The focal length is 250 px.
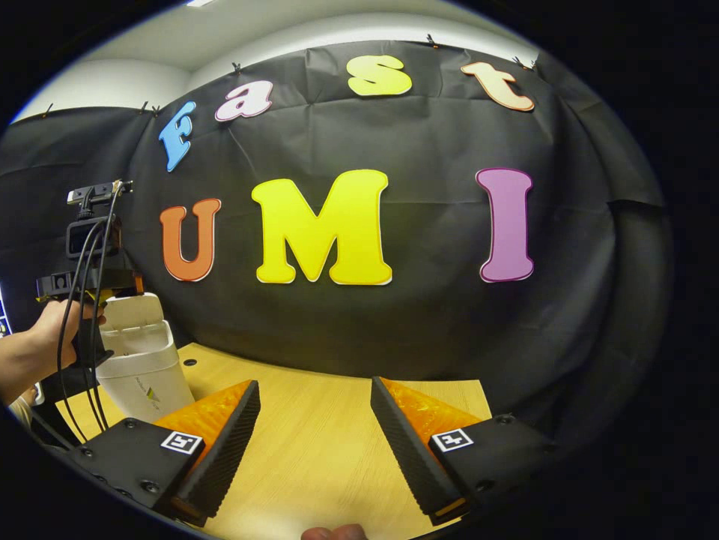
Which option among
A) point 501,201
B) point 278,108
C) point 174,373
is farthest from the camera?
point 278,108

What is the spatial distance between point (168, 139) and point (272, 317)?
2.992ft

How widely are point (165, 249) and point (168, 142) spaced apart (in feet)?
1.714

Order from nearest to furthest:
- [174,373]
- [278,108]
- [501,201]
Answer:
[174,373] → [501,201] → [278,108]

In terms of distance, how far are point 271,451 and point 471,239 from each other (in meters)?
0.694

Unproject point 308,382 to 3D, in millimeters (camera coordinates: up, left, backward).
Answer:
(-384, 140, -640)

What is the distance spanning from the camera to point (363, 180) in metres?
0.531

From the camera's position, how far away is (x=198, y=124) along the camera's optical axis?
56.8cm

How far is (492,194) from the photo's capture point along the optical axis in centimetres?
47.4

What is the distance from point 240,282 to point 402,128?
650mm

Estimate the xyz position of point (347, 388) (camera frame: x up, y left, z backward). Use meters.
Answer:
(-0.390, 0.023, -0.621)

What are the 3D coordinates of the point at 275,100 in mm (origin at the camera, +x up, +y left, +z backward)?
(614, 227, -544)

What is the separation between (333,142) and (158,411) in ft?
2.709

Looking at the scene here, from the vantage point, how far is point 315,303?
23.68 inches

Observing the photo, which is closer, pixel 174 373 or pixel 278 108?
pixel 174 373

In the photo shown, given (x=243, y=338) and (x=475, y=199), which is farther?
(x=243, y=338)

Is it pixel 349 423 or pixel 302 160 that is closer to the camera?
pixel 349 423

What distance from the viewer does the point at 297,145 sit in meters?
0.555

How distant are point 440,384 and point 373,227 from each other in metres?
0.555

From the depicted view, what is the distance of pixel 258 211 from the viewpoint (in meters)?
0.582

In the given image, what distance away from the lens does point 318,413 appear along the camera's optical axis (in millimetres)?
504

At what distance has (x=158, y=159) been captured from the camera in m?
0.600

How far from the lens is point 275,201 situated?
57.0 cm
